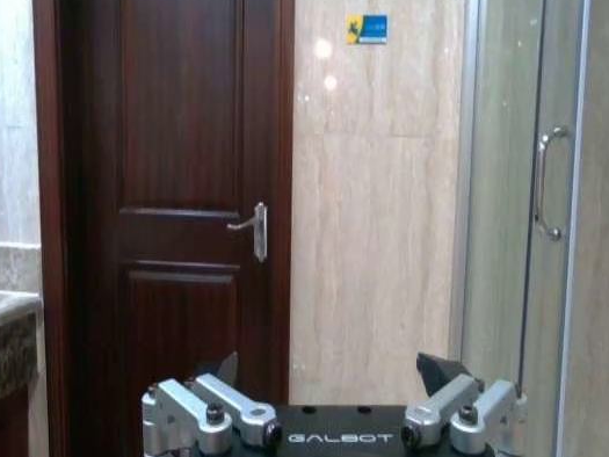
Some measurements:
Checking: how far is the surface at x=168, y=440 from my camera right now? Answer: 5.8 in
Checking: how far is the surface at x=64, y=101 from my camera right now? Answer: 49.0 in
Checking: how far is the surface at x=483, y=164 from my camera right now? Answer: 43.8 in
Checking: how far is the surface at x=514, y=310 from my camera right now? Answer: 33.3 in
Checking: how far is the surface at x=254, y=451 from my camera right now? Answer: 5.1 in
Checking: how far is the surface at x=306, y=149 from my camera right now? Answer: 47.0 in
